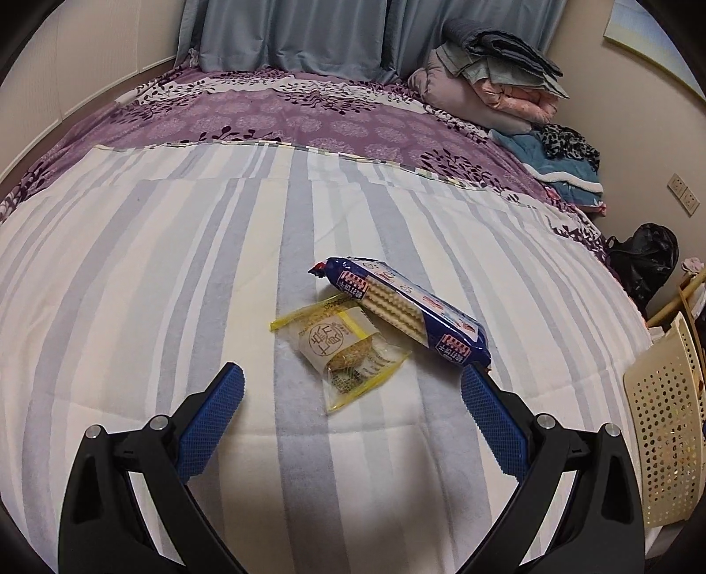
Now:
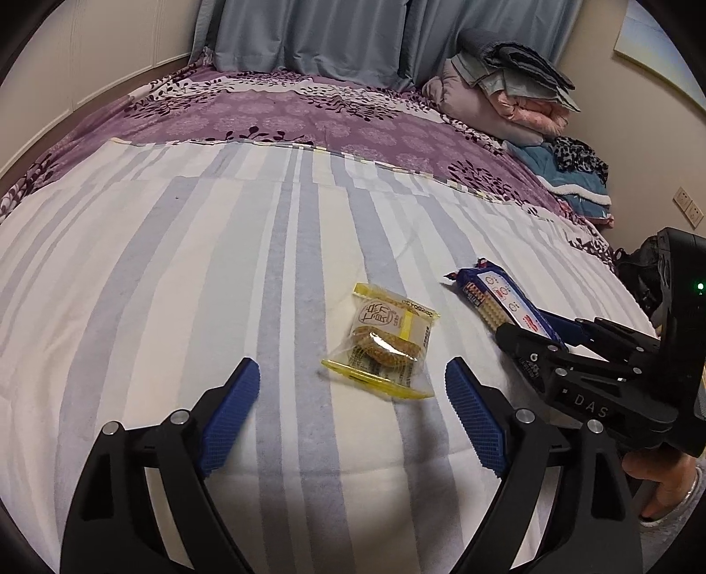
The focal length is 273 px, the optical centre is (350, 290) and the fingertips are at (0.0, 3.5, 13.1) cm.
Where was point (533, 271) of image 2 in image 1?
[485, 253]
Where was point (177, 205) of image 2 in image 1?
[137, 207]
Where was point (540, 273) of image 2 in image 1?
[494, 255]
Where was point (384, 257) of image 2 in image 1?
[302, 241]
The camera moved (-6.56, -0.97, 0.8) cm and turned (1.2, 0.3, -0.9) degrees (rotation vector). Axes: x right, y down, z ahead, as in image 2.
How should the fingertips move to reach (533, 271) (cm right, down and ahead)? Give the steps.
Same point in image 1: (485, 253)
Lens distortion: too large to triangulate
Estimated depth: about 26.1 cm
Right of the camera: about 21.1 cm
Down from the camera: about -2.1 cm
From the fingertips = (right, down, depth) - fingertips = (21.1, -2.1, 26.1) - (0.0, 3.5, 13.1) = (21.1, -5.6, 13.0) cm
Between the fingers? no
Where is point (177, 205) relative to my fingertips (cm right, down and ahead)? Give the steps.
Same point in image 1: (137, 207)
Lens distortion: too large to triangulate
Estimated depth: about 20.1 cm
Right of the camera: about -15.5 cm
Down from the camera: about -7.6 cm
From the fingertips = (right, down, depth) - fingertips = (-15.5, -7.6, 20.1) - (0.0, 3.5, 13.1) = (-15.5, -11.1, 7.0) cm
Between the fingers? no
